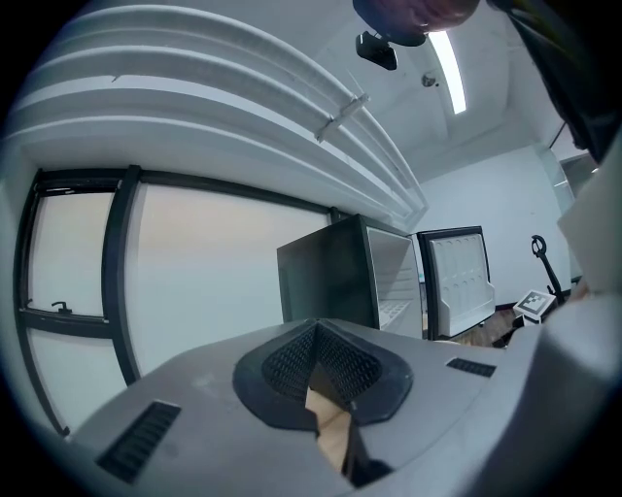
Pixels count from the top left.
How much distance separates the camera from the spot at (371, 214)?
Approximately 73 inches
Please tell me the depth of the spot at (428, 136) as seen from the camera.
Approximately 69 inches
Say the depth of the spot at (285, 265).
Approximately 18 inches
Depth estimate for the spot at (309, 152), please.
Approximately 40 inches
How much distance separates the camera from the spot at (407, 327)?
Approximately 19 inches
